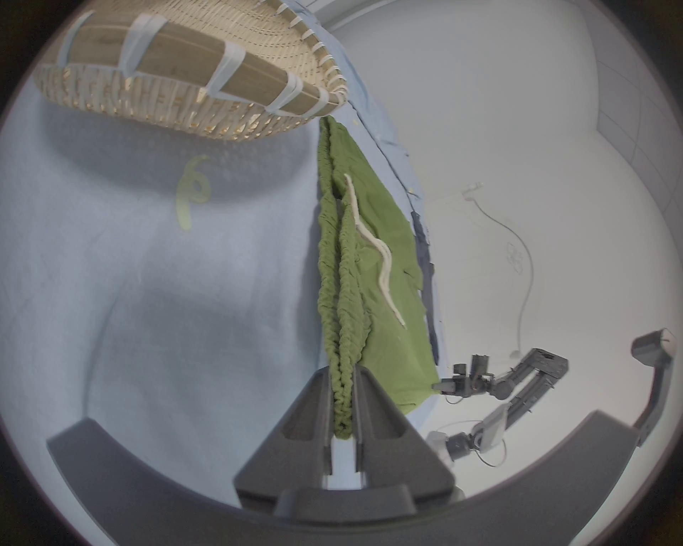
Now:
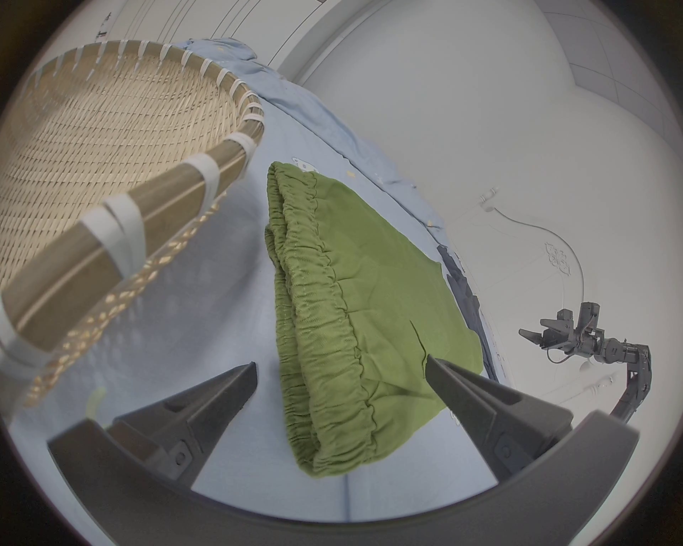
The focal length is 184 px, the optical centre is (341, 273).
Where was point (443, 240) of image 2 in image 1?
[418, 209]
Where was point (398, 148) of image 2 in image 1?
[404, 118]
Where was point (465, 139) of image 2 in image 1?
[470, 131]
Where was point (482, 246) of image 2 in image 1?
[452, 228]
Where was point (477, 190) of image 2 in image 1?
[464, 180]
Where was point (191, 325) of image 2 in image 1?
[261, 153]
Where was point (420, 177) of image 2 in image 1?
[416, 151]
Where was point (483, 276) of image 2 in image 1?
[445, 253]
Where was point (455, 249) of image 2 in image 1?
[428, 224]
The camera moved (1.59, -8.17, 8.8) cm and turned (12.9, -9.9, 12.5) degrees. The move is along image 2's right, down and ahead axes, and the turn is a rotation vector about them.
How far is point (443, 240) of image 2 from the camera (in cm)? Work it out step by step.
Match in image 1: (418, 209)
Lens distortion: too large to triangulate
Depth by eye ≈ 85.0 cm
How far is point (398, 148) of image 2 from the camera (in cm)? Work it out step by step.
Match in image 1: (404, 118)
Lens distortion: too large to triangulate
Depth by eye ≈ 137.4 cm
